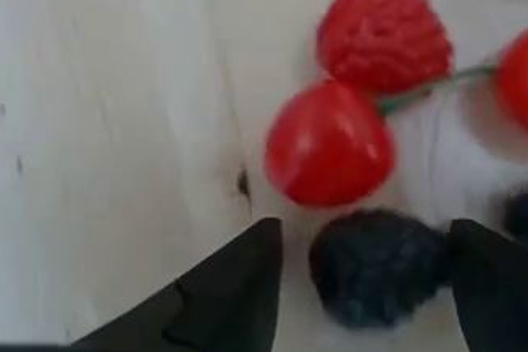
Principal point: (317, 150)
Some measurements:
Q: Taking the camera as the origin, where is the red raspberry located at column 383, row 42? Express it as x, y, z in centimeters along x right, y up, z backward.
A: (1.2, 1.9, -9.4)
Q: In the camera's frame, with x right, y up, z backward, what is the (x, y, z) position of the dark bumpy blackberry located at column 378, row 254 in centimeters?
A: (1.1, -1.9, -9.4)
